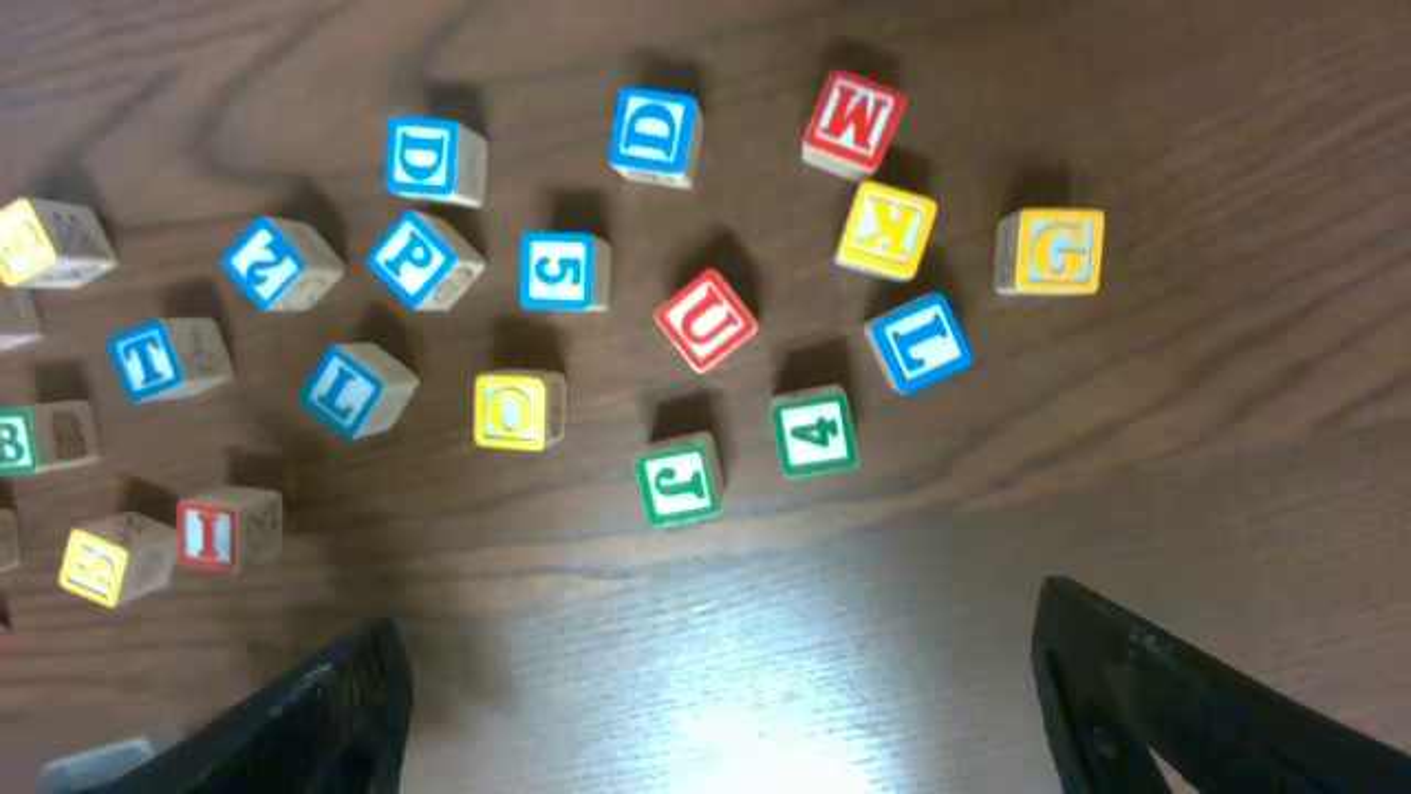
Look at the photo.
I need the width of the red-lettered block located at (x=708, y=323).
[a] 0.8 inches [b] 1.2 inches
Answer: b
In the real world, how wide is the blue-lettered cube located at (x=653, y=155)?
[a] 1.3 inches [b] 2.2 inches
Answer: a
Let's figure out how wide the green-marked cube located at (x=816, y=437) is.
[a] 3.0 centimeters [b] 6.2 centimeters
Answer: a
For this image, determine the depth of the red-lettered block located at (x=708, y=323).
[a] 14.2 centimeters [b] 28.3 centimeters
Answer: b
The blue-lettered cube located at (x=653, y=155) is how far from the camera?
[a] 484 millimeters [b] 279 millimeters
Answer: b
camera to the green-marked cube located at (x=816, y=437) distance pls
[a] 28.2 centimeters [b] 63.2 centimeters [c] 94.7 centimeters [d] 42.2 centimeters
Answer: a
